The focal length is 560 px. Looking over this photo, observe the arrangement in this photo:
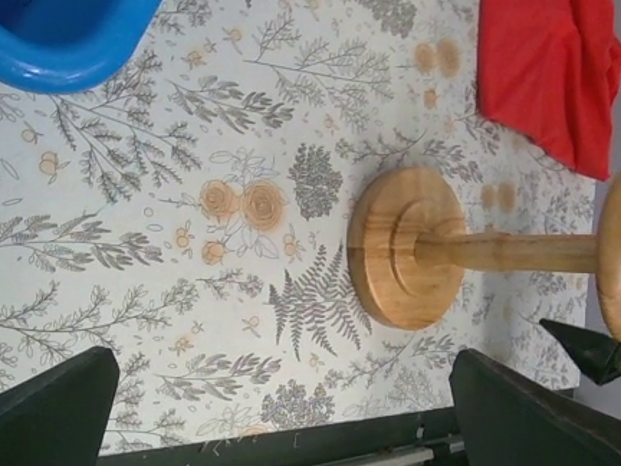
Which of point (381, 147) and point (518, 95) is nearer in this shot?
point (381, 147)

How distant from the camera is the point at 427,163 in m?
0.578

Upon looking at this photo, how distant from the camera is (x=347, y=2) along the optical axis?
0.505 metres

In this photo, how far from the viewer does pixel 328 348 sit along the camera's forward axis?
1.595 feet

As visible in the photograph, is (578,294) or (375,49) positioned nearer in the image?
(375,49)

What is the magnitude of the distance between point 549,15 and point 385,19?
29.3 centimetres

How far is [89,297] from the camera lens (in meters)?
0.351

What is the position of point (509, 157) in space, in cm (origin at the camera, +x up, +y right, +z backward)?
(8.9, 23.7, -68.1)

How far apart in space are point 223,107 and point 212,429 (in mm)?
240

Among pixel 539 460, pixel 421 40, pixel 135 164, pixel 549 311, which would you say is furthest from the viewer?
pixel 549 311

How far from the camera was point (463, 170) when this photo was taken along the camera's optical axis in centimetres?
62.0

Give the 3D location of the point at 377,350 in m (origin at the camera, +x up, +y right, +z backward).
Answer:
(-0.112, 0.064, -0.527)

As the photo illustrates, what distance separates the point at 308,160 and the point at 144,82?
0.490 feet

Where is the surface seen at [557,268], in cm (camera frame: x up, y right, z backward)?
(-2.7, 18.5, -42.3)

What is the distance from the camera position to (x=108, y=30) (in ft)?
0.770

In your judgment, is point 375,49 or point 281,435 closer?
point 281,435

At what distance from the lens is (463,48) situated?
61.9 cm

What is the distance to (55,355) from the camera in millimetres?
336

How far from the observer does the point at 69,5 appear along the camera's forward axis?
256 mm

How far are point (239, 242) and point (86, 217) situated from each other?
116 millimetres

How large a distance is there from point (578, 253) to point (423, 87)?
247 mm

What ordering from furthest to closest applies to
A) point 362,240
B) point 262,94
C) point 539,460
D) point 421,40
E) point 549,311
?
point 549,311, point 421,40, point 362,240, point 262,94, point 539,460
